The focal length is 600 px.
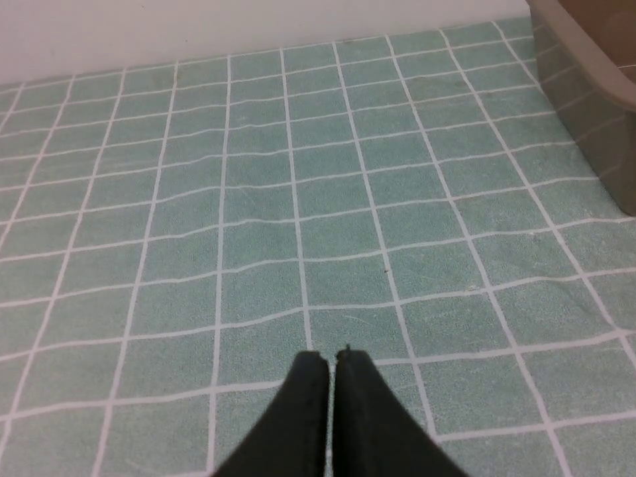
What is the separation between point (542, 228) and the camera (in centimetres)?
33.9

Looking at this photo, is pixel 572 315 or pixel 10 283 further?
pixel 10 283

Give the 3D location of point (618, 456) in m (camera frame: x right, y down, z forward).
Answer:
(0.119, 0.086, 0.237)

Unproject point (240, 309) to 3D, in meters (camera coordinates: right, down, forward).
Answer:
(-0.042, 0.038, 0.318)

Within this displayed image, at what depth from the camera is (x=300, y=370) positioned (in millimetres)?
104

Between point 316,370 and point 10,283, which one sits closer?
point 316,370

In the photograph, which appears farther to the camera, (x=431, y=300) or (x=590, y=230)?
(x=590, y=230)

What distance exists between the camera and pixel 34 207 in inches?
16.14

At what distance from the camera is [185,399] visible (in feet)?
0.916

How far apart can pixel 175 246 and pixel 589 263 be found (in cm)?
23.4

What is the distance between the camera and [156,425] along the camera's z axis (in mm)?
271

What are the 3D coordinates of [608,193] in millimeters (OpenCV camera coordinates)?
(171, -27, 354)

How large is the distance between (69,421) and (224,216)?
5.97 inches

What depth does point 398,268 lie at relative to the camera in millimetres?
328

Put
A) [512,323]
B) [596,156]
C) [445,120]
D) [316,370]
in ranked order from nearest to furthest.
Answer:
[316,370]
[512,323]
[596,156]
[445,120]

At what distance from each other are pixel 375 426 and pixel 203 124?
0.411 meters

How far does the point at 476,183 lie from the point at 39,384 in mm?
271

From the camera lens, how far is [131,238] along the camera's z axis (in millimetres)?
373

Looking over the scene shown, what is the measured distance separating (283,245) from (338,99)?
0.562ft

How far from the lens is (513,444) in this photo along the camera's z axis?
245mm

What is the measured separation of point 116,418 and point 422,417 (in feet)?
0.456

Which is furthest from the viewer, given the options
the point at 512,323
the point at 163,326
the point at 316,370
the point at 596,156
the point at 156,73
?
the point at 156,73

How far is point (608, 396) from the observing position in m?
0.257
